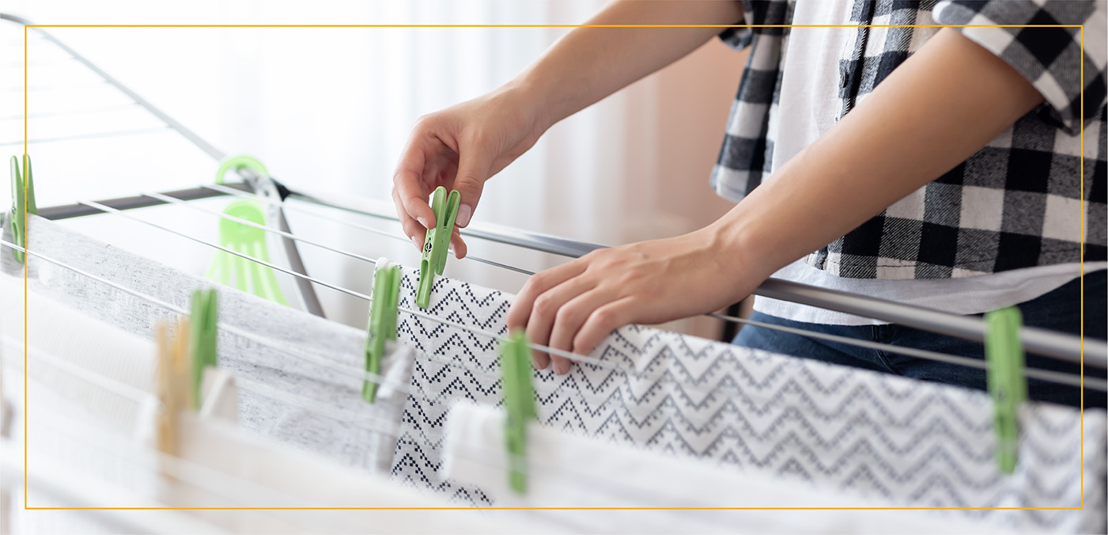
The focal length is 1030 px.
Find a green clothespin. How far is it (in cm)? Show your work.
Position in the image: (517, 404)
Opposite edges: (516, 329), (519, 493)
Size in the image = √((519 - 516)² + (493 - 329)²) = 164 px
Real size ≈ 7.4 cm
Depth = focal length · real size / size in the image = 1030 · 7.4 / 164 = 46.5 cm
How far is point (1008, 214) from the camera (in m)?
0.670
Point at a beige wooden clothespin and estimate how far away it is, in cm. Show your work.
Position in the image: (172, 383)
Opposite edges: (163, 471), (177, 320)
Size in the image = √((177 - 163)² + (471 - 320)²) = 152 px
Real size ≈ 7.1 cm
Depth = focal length · real size / size in the image = 1030 · 7.1 / 152 = 48.1 cm
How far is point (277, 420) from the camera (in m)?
0.620
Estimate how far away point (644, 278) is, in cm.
56.0
